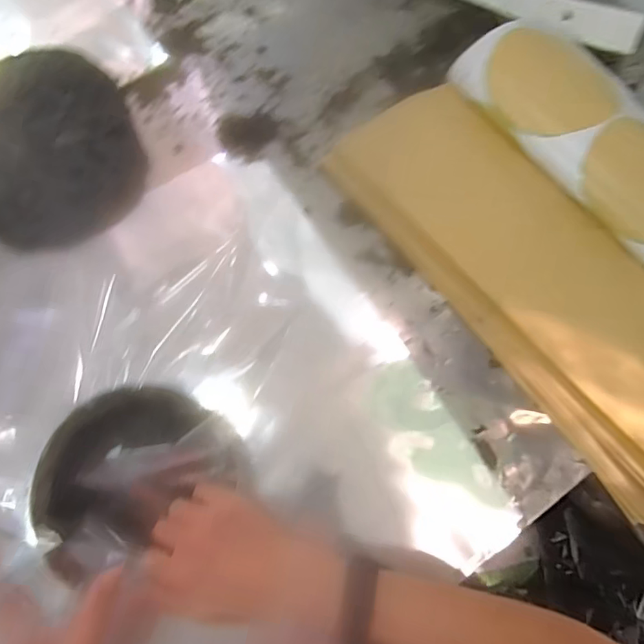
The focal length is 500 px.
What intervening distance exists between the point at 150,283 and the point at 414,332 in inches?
10.49

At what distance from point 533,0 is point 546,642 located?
2.413 ft

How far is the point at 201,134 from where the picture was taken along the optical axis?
578 mm

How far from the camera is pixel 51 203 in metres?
0.52

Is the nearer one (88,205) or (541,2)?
(88,205)

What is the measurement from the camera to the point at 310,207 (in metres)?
0.55

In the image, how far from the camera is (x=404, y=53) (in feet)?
2.08

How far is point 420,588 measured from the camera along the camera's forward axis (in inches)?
14.73

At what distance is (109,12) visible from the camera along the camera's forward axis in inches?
24.12

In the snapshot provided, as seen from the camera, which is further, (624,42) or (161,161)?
(624,42)

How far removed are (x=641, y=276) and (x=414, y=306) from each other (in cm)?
23.8

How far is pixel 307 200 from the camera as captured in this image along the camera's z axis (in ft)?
1.82

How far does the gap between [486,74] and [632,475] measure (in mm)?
453

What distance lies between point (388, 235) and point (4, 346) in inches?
16.79

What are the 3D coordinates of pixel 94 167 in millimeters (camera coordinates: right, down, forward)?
(-256, -176, 538)

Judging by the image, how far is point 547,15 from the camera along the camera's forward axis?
653 mm

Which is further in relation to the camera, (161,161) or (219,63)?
(219,63)

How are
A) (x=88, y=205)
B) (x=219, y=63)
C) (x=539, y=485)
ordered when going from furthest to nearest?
(x=219, y=63)
(x=88, y=205)
(x=539, y=485)

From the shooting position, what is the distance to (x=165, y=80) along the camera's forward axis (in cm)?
59.4

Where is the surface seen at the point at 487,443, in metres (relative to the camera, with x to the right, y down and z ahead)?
(0.157, 0.113, 0.484)

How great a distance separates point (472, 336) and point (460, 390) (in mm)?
60

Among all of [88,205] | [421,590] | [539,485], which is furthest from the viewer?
[88,205]

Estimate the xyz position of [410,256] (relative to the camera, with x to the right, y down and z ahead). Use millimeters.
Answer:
(95, -74, 539)
